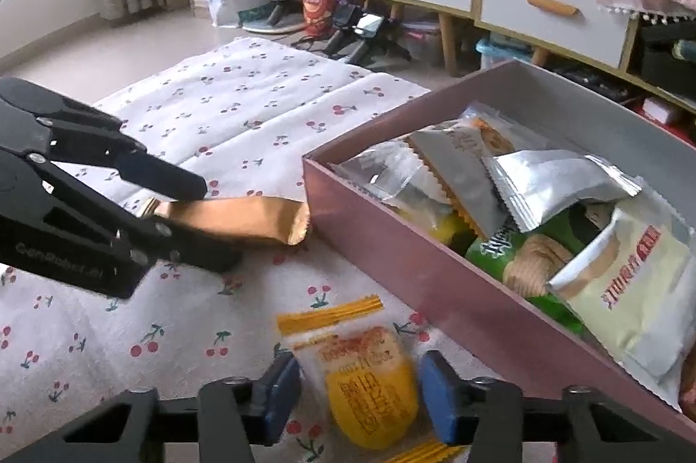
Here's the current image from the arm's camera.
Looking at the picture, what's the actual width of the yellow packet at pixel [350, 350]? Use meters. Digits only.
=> 0.033
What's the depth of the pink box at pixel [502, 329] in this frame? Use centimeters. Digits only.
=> 14.8
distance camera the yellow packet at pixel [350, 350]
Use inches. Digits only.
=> 5.9
